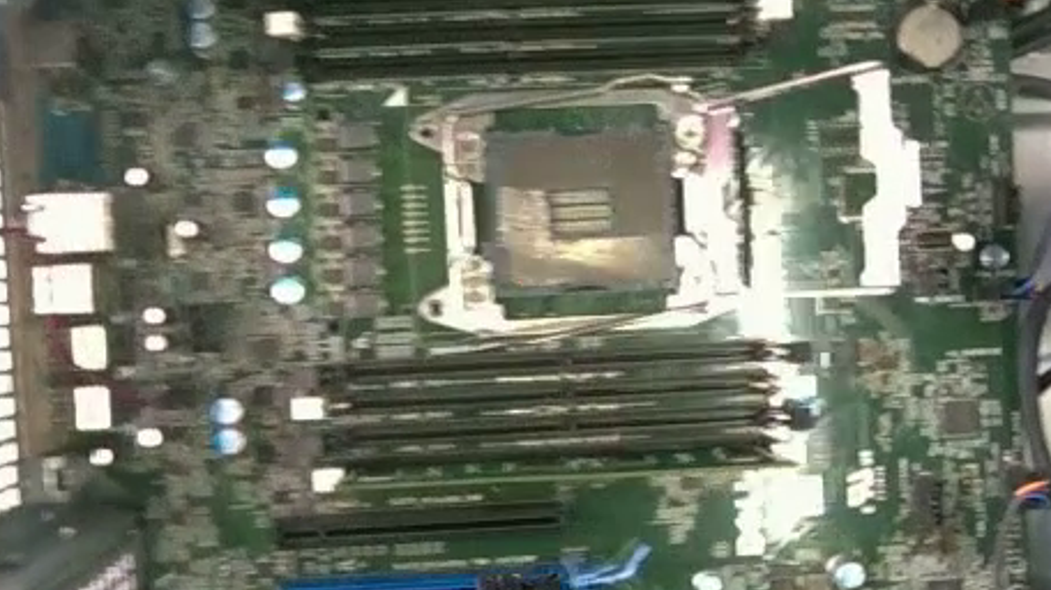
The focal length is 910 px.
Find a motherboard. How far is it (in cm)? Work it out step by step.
Pixel: (570, 252)
Edge pixels: (107, 350), (1010, 337)
Size in the image = √((1010 - 107)² + (350 - 337)²) = 903 px
Actual size ≈ 28.6 cm
Distance = focal length · actual size / size in the image = 910 · 28.6 / 903 = 28.8 cm
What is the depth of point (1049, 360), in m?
0.31
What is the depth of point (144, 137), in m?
0.28
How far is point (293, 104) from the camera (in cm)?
28.1
